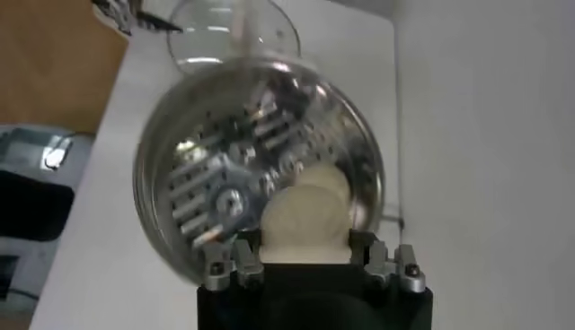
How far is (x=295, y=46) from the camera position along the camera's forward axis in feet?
2.184

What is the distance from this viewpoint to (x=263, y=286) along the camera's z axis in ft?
0.475

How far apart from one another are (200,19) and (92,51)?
99.2 cm

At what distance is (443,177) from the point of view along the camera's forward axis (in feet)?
1.695

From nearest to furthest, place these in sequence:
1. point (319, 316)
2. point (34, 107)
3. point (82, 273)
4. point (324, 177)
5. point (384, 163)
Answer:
1. point (319, 316)
2. point (324, 177)
3. point (82, 273)
4. point (384, 163)
5. point (34, 107)

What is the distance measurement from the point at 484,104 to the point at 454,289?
0.954 feet

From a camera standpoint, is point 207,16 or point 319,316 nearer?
point 319,316

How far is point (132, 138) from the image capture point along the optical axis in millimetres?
528

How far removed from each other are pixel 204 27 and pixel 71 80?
978 mm

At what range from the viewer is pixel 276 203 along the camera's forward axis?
0.765 ft

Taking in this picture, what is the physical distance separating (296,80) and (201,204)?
0.208 meters

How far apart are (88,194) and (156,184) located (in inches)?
8.60

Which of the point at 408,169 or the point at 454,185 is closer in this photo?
the point at 454,185

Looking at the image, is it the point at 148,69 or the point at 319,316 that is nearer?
the point at 319,316

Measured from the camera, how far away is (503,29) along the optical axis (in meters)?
0.450

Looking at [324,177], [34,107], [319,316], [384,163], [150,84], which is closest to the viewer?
[319,316]

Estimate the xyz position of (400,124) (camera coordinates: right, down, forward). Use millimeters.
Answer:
(252, -97, 677)

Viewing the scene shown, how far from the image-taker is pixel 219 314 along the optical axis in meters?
0.126

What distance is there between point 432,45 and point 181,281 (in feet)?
2.191

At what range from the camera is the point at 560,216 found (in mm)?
325

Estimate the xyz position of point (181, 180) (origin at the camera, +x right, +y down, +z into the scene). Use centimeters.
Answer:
(-14.0, 1.9, 37.8)

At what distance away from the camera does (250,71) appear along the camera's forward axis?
0.389m

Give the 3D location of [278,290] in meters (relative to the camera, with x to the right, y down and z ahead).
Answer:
(-0.006, 0.060, 0.141)
